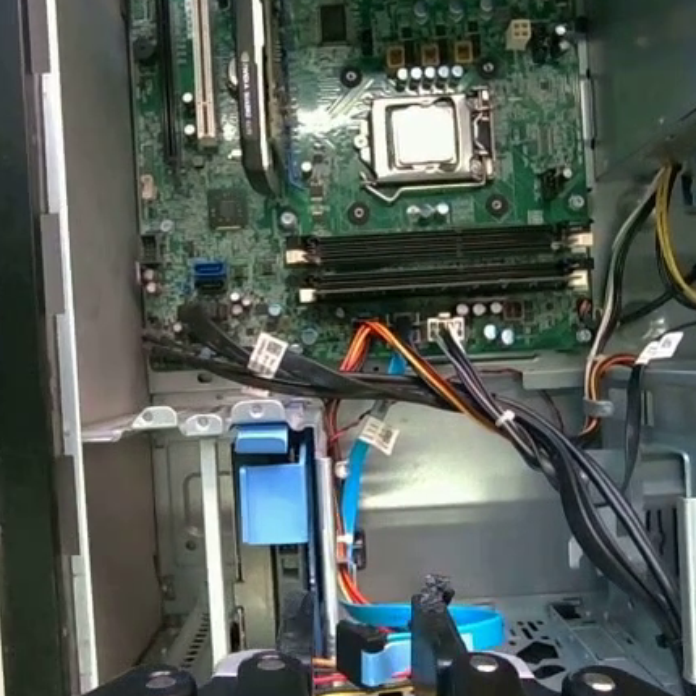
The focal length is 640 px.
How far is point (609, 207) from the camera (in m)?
0.356
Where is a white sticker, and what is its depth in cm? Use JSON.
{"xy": [267, 353], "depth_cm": 27.9}
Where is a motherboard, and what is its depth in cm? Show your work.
Position in the image: (361, 138)
Edges: (138, 167), (583, 167)
Size in pixels = 583 - 138 = 445 px
Actual size: about 24.3 cm
Depth = focal length * actual size / size in pixels = 640 * 24.3 / 445 = 34.9 cm
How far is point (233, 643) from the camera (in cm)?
21.9
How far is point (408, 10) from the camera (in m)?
0.346
